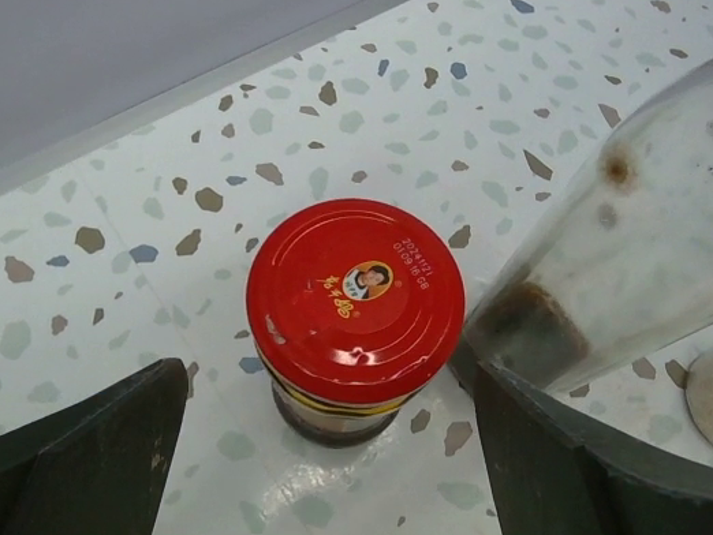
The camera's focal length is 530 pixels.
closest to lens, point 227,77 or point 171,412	Point 171,412.
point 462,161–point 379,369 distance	0.229 metres.
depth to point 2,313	0.283 metres.
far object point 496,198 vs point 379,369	Point 496,198.
